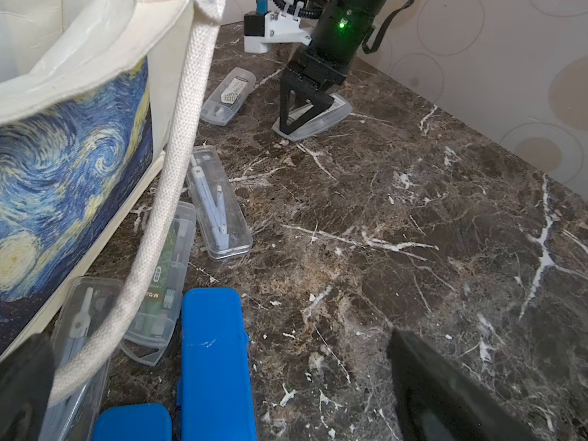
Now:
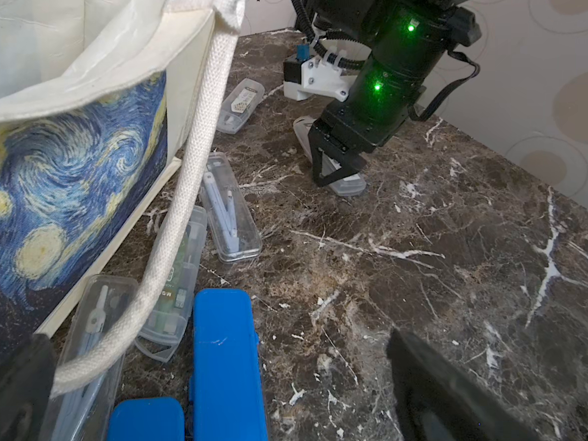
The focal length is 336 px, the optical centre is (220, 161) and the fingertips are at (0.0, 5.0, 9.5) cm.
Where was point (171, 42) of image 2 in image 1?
[143, 36]
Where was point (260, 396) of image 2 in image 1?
[250, 398]
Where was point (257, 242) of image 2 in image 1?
[247, 238]
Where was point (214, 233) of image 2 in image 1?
[203, 229]
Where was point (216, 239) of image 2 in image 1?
[206, 236]
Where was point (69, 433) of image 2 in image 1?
out of view
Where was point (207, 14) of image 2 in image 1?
[182, 4]
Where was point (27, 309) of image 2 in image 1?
[0, 321]
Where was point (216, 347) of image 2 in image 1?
[204, 349]
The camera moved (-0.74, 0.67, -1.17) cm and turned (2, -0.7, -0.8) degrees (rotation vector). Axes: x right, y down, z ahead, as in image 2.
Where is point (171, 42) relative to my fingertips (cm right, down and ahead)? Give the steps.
Match in image 1: (143, 36)
Lens distortion: small
Corrected for the turn = (143, 36) rotated by (-2, 0.7, 0.8) degrees = (150, 48)
Parallax in x = 150 − 171 = -21 px
Pixels from centre = 150 − 220 = -70 px
Depth = (focal length × move right − pixels from centre × move ahead) / parallax = (336 × (-0.74) − (-70) × (-1.17)) / (-21) = (-248.64 − 81.9) / (-21) = -330.54 / (-21) = 15.7 cm
Right of the camera ≈ -2.3 cm
Down from the camera ≈ -5.3 cm
From the fingertips = (right, down, depth) − fingertips = (-2.3, -5.3, 15.7) − (0.0, 5.0, 9.5) = (-2.3, -10.3, 6.2) cm
If I closed now, would that point be between the fingertips? no
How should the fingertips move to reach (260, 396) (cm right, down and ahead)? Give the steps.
Match in image 1: (250, 398)
Lens distortion: small
Corrected for the turn = (250, 398) rotated by (-2, 0.7, 0.8) degrees = (251, 417)
Parallax in y = 417 − 396 = 21 px
Pixels from centre = 417 − 161 = 256 px
Depth = (focal length × move down − pixels from centre × move ahead) / parallax = (336 × 0.67 − 256 × (-1.17)) / 21 = (225.12 − (-299.52)) / 21 = 524.64 / 21 = 25.0 cm
Right of the camera ≈ 3.0 cm
Down from the camera ≈ 16.4 cm
From the fingertips = (right, down, depth) − fingertips = (3.0, 16.4, 25.0) − (0.0, 5.0, 9.5) = (3.0, 11.4, 15.5) cm
If I closed now, would that point be between the fingertips? no
